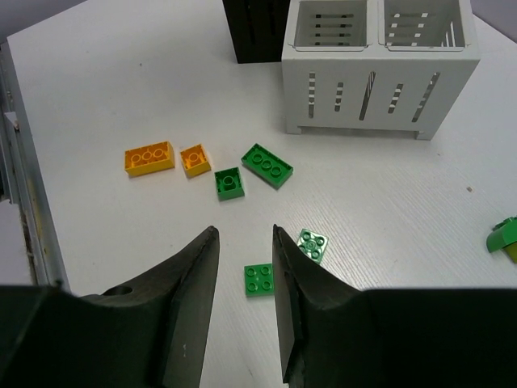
Which is nearer the gripper: the green lego at (270, 167), or the orange-yellow lego at (153, 158)?
green lego
